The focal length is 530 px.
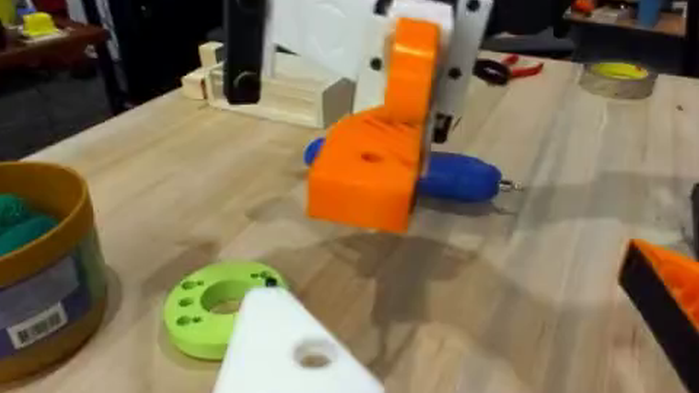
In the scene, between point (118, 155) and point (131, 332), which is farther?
point (118, 155)

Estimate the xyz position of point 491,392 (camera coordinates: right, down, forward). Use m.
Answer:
(0.092, 0.126, 0.334)

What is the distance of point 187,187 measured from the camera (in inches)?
22.31

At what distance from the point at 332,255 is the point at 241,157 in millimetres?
219

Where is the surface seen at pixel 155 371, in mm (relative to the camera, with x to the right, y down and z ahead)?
(-129, 117, 358)

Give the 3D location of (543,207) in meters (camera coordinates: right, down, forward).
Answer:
(0.194, 0.011, 0.517)

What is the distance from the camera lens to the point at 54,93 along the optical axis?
3104 millimetres

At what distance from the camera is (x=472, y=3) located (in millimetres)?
292

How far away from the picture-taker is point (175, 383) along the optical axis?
0.349m

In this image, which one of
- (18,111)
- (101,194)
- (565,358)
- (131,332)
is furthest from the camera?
(18,111)

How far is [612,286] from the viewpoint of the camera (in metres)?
0.415

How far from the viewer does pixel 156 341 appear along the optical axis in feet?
1.250

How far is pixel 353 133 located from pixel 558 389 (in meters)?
0.233

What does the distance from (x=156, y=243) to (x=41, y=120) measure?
2.714 metres

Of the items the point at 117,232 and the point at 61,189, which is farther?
the point at 117,232

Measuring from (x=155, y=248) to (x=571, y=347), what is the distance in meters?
0.352

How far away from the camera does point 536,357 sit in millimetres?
357

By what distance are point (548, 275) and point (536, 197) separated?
126mm

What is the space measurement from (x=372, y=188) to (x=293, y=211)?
0.340 metres

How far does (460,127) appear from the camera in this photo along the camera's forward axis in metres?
0.683

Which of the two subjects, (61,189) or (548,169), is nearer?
(61,189)

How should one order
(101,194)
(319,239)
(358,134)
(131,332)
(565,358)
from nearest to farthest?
(358,134)
(565,358)
(131,332)
(319,239)
(101,194)

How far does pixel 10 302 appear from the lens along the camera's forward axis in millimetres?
319
